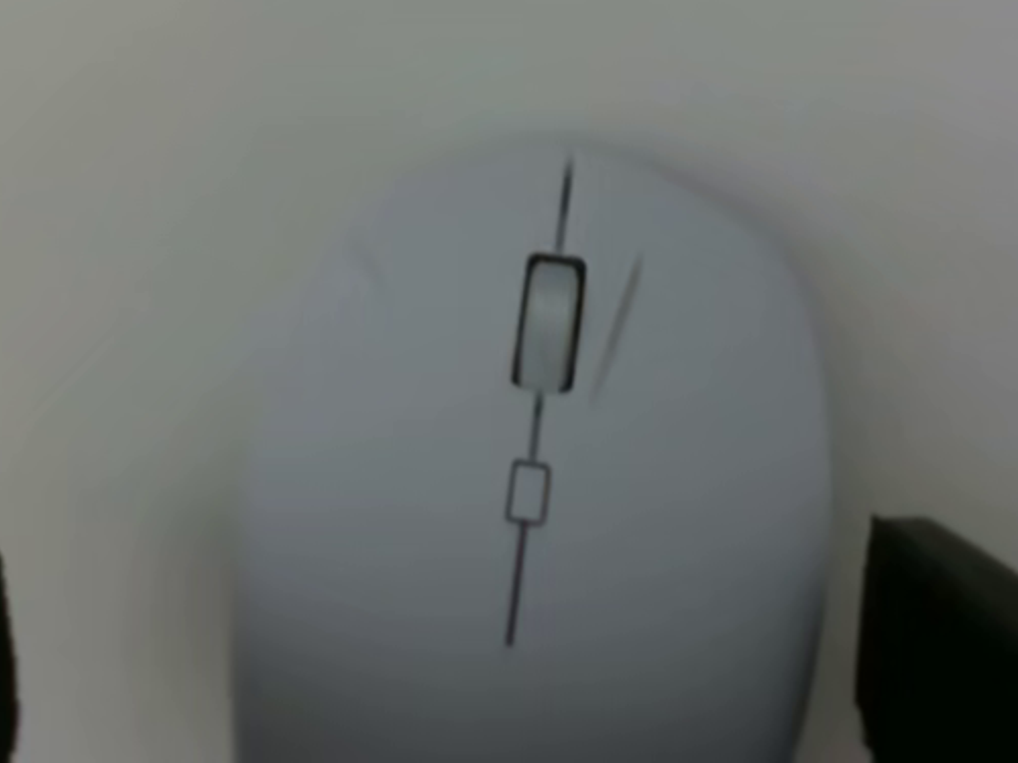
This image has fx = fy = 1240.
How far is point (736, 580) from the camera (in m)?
0.138
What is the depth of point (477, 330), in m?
0.148
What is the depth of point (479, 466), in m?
0.143
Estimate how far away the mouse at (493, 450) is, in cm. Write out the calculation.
True size ≈ 6.8 cm
Endpoints: (249, 450), (827, 450)
Apparent size = 827 - 249 = 578 px
Distance = focal length · true size / apparent size = 1240 · 6.8 / 578 = 14.6 cm
